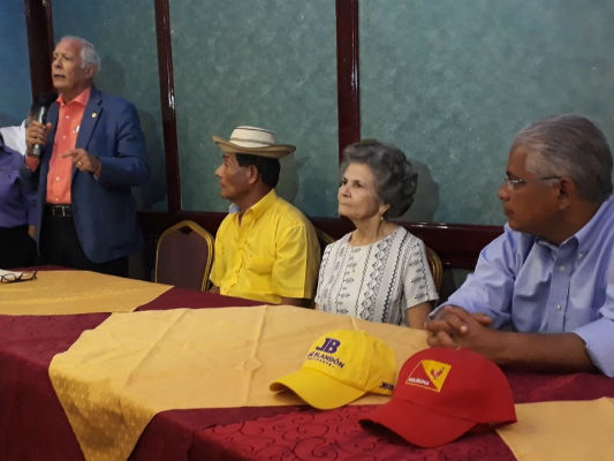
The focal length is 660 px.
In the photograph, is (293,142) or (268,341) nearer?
(268,341)

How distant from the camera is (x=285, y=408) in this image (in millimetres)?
1164

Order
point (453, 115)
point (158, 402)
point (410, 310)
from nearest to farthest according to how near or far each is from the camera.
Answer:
point (158, 402) → point (410, 310) → point (453, 115)

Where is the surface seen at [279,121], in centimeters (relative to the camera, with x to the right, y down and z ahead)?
(-14, -56, 338)

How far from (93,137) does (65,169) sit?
0.73ft

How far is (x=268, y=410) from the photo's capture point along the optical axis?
3.79 ft

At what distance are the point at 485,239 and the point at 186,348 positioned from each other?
1.50 metres

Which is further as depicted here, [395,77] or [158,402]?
[395,77]

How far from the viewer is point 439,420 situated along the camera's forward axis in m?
1.02

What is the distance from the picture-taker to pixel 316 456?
976mm

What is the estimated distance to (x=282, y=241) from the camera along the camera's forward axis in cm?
269

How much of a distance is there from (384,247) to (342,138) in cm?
89

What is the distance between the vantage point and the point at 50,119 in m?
3.54

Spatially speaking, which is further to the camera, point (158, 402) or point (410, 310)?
point (410, 310)

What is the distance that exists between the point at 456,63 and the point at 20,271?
1.97 m

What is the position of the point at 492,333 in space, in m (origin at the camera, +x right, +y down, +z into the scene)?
(0.38, 0.21, 1.37)

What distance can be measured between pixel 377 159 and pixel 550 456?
5.09 ft

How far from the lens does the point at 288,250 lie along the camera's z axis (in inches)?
106

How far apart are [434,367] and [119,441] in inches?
24.4

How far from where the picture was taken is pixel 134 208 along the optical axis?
3.62 m

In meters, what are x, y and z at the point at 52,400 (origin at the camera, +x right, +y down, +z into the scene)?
(-0.56, 0.37, 1.45)

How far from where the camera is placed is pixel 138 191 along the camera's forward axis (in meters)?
4.16

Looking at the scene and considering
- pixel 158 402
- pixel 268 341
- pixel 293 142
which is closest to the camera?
pixel 158 402
